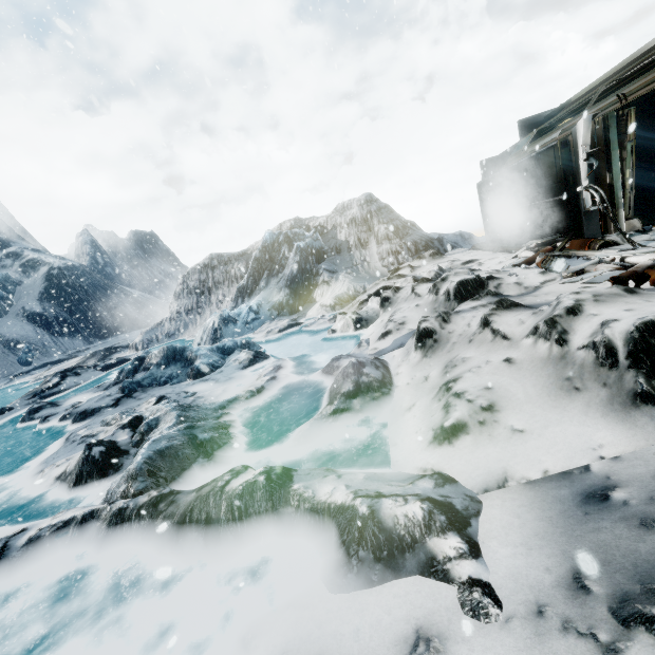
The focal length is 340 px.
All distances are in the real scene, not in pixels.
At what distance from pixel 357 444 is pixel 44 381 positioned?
18.3m

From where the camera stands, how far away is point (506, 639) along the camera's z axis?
202 centimetres

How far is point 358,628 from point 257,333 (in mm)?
14074

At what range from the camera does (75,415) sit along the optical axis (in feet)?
33.3

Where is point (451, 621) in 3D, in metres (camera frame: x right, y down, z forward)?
(0.84, 1.99, 2.27)

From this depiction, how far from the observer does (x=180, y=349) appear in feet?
39.4

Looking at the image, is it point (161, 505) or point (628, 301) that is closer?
point (628, 301)

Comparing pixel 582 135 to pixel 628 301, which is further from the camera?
pixel 582 135

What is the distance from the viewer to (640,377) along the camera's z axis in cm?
332

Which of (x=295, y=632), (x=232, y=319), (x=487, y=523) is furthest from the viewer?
(x=232, y=319)

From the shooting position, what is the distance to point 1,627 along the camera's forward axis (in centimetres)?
366

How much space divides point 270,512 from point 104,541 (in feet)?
7.87

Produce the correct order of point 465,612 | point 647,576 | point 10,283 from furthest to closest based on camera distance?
point 10,283 > point 465,612 > point 647,576

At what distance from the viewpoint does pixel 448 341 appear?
20.3ft

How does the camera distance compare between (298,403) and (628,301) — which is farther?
(298,403)

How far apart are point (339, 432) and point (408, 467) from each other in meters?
1.59

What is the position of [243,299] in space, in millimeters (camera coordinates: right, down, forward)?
(-5227, -1726, 20925)

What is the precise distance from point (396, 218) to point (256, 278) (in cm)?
953

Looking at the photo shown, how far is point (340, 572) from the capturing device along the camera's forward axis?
9.95ft

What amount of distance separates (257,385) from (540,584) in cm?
696

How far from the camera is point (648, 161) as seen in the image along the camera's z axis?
48.9 ft

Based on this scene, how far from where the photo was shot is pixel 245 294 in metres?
21.0

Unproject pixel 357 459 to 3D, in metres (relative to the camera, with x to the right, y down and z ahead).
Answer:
(0.43, 1.92, 4.90)
